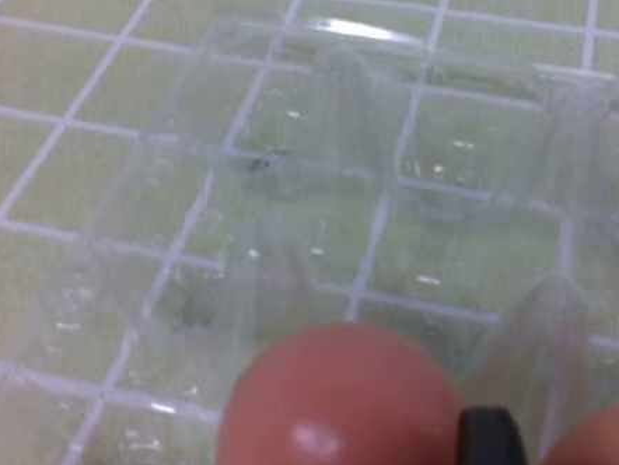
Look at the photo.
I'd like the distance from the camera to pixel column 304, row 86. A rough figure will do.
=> 27 centimeters from the camera.
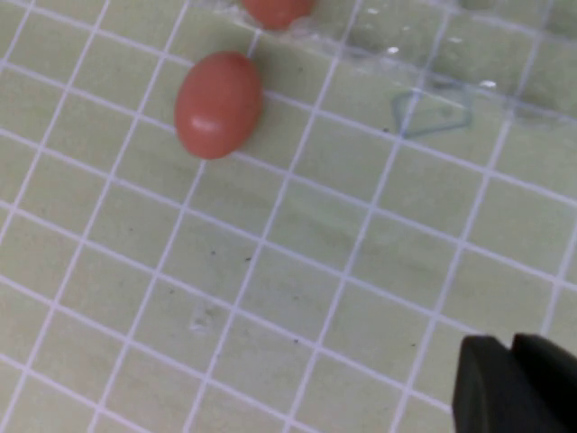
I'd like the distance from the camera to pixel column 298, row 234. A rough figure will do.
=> 30 centimeters from the camera.
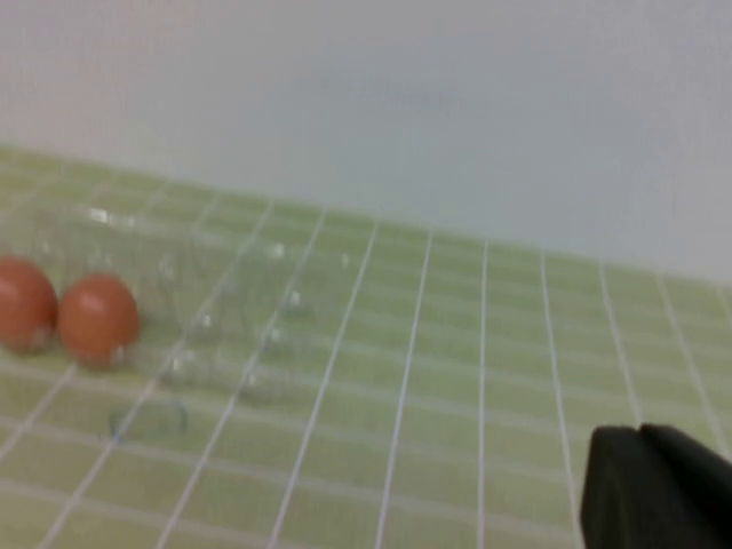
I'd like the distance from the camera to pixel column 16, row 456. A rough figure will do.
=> 35 centimeters from the camera.
